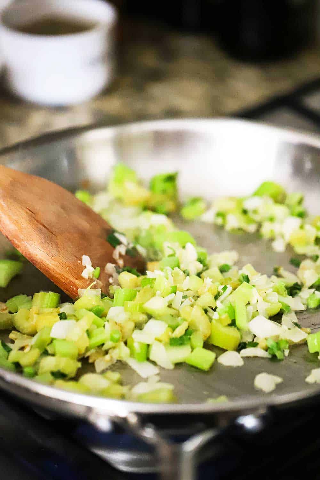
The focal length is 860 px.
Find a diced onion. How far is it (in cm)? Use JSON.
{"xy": [143, 367], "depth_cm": 48.4}
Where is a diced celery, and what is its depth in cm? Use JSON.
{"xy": [173, 238], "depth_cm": 57.0}
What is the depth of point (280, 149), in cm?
61.7
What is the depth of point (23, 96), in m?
0.740
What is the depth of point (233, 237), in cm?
59.8
